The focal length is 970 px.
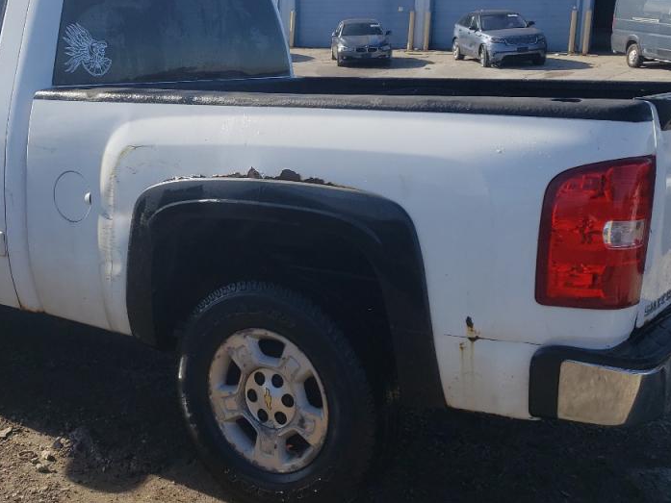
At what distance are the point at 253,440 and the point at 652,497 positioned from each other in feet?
5.06

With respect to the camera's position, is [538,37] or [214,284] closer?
[214,284]

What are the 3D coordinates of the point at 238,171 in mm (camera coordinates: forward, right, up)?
(3310, -335, 275)

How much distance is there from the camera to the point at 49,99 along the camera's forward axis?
152 inches

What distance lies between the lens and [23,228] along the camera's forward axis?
12.9 feet

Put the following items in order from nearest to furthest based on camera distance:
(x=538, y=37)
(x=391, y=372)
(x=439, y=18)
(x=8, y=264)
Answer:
(x=391, y=372) < (x=8, y=264) < (x=538, y=37) < (x=439, y=18)

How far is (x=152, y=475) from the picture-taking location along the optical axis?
3.87 metres

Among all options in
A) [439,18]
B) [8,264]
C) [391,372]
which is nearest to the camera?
[391,372]

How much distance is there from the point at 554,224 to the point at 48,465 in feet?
7.56

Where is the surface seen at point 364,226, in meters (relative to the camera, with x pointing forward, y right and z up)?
(3.06, 0.09, 0.08)

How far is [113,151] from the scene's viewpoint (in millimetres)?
3621

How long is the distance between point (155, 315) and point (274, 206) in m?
0.82

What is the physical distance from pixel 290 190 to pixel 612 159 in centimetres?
100

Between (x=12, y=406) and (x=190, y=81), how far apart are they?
1.78 meters

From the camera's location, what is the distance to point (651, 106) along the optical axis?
9.27 ft

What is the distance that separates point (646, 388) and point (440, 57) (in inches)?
1247

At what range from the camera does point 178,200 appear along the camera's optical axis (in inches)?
134

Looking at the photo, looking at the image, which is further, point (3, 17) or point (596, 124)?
point (3, 17)

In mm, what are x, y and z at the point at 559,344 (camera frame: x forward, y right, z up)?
(2911, 645, -270)

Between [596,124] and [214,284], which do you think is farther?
[214,284]

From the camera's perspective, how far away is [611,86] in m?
4.70

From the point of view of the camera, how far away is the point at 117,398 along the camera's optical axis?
458cm

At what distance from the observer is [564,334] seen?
2902 mm
